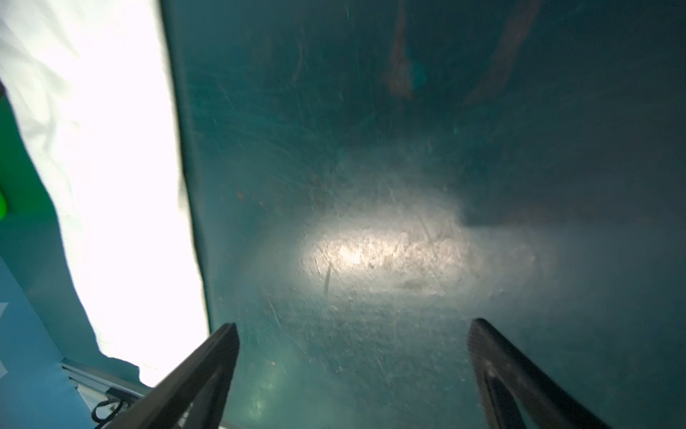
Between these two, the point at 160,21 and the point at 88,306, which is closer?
the point at 160,21

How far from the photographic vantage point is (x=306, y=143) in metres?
0.144

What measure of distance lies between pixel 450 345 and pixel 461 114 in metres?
0.130

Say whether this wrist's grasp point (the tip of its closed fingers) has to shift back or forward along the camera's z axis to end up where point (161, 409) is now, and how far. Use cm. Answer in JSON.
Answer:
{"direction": "back", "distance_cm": 3.5}

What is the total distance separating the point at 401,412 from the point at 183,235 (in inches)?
8.87

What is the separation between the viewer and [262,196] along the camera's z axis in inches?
6.66

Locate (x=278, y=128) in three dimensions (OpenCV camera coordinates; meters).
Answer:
(-0.040, -0.042, 0.148)

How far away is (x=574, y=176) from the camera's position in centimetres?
10.3

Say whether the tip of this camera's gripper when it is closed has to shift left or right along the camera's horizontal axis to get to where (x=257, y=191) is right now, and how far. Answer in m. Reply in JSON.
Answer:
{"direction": "left", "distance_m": 0.060}

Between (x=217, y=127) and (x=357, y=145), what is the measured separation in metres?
0.101

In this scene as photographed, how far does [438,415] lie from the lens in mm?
174

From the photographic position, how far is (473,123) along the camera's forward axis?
4.36 inches

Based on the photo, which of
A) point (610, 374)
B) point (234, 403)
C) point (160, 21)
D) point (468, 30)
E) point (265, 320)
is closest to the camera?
point (468, 30)

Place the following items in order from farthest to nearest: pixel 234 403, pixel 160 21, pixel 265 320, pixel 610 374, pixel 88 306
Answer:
pixel 88 306
pixel 234 403
pixel 265 320
pixel 160 21
pixel 610 374

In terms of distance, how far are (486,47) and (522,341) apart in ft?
0.471

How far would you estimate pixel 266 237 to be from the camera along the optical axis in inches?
7.10

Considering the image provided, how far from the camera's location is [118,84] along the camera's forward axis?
0.589 ft

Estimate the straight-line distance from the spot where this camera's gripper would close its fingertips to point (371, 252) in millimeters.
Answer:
64

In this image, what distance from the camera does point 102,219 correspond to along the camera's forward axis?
257 millimetres

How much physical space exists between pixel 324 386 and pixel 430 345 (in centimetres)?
11.3

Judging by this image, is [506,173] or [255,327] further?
[255,327]

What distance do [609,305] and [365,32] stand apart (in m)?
0.168

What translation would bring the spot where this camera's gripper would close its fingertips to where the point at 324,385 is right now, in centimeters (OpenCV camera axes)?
(-1.6, 10.0, 11.7)

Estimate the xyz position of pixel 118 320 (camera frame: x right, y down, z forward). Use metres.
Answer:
(-0.308, 0.151, 0.328)

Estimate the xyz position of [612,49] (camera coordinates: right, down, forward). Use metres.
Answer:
(0.099, -0.053, 0.088)

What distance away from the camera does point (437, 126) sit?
116 mm

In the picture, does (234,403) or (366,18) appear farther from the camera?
(234,403)
